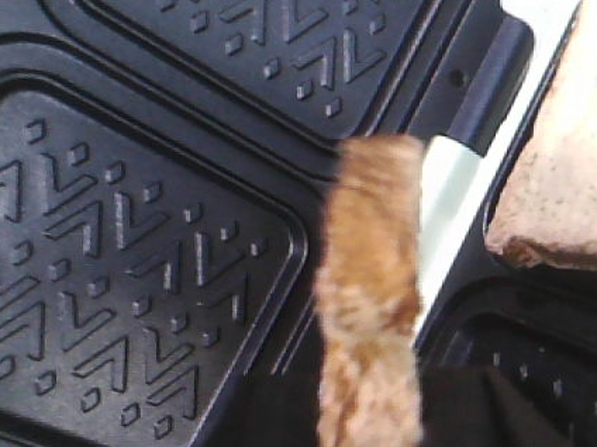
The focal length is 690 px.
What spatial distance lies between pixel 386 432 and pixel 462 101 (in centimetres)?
17.2

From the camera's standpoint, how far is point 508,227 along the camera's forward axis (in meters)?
0.19

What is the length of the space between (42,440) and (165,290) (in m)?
0.06

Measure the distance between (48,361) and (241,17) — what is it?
0.12 meters

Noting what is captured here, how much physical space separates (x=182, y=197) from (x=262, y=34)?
0.06m

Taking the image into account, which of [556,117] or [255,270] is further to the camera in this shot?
[255,270]

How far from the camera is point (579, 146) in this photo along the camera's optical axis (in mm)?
182

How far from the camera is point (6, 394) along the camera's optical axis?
20.9cm

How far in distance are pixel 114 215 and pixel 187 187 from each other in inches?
0.91

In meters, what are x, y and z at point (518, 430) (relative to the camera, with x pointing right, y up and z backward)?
(0.029, -0.028, -0.090)

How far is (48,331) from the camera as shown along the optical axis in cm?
21.1

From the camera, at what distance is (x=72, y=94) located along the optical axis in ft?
0.69

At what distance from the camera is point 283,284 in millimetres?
229

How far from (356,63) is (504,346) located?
0.344 feet

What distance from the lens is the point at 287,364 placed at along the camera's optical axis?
0.751ft

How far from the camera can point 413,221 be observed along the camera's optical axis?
103 millimetres

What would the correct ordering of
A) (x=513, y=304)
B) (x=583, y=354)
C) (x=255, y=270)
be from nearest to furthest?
(x=583, y=354) < (x=513, y=304) < (x=255, y=270)

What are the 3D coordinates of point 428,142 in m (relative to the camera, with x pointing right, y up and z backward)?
(0.045, 0.028, -0.238)

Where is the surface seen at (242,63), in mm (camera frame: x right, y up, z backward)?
(-18, 51, -224)

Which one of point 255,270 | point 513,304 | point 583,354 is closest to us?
point 583,354

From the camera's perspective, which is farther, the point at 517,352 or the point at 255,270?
the point at 255,270

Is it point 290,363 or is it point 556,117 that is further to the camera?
point 290,363

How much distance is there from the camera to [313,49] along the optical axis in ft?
0.76
